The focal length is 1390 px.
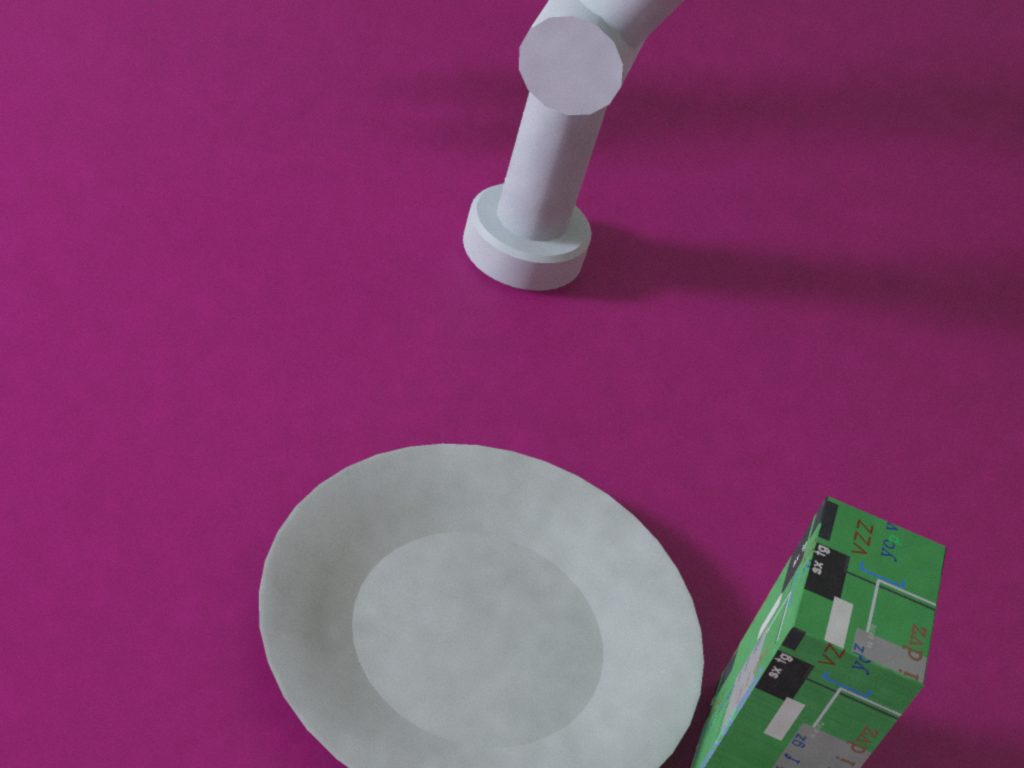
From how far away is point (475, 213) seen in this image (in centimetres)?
104.5

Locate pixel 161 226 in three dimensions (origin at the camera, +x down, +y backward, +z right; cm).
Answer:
(-11.4, -100.7, -25.3)

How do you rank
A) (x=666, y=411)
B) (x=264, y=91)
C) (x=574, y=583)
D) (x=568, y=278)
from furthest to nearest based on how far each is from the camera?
(x=264, y=91) → (x=568, y=278) → (x=666, y=411) → (x=574, y=583)

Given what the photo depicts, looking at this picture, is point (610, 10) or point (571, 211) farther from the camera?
point (571, 211)

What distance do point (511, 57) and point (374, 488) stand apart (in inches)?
22.22

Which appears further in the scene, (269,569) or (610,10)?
(610,10)

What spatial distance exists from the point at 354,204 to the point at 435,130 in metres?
0.133

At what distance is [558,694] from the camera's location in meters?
0.796

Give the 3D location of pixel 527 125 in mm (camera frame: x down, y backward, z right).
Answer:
(-182, -984, 11)

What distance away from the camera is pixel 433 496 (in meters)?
0.869

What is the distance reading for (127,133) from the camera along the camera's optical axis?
1.073m

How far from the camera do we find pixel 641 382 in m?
1.005

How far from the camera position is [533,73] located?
932mm

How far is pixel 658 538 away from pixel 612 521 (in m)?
0.044

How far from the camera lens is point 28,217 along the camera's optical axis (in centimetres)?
98.2

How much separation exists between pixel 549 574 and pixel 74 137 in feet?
1.665

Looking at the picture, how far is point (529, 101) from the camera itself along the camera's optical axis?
3.203ft
